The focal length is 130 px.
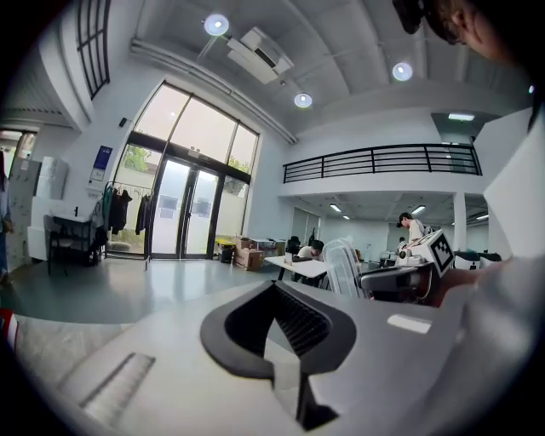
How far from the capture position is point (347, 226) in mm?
6582

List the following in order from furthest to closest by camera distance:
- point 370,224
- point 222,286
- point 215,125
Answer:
1. point 370,224
2. point 215,125
3. point 222,286

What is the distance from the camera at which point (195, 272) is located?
7.276 ft

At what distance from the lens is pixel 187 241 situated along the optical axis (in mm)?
2782

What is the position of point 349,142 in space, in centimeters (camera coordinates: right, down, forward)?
(232.2, -225.9, 320.4)

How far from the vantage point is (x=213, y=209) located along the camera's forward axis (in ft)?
10.521

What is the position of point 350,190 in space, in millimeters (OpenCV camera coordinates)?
(2000, -700, 2964)

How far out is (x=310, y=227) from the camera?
6.544 m

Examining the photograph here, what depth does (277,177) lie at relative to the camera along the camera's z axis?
4520 millimetres

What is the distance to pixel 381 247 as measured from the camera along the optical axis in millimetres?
5330

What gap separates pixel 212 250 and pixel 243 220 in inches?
50.37

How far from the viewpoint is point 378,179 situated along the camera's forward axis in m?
2.528

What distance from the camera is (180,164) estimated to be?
2.518m

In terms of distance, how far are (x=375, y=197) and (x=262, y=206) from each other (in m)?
3.514

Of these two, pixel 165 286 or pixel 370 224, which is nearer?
pixel 165 286

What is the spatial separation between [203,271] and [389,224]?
317.45 inches

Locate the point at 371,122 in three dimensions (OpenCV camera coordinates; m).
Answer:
(2.997, -2.885, 2.758)

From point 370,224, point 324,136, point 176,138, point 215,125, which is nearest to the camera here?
point 176,138

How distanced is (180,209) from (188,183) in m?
0.638

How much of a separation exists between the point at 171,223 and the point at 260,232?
2493mm

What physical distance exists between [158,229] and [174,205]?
0.649 m

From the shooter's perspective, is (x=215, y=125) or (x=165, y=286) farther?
(x=215, y=125)
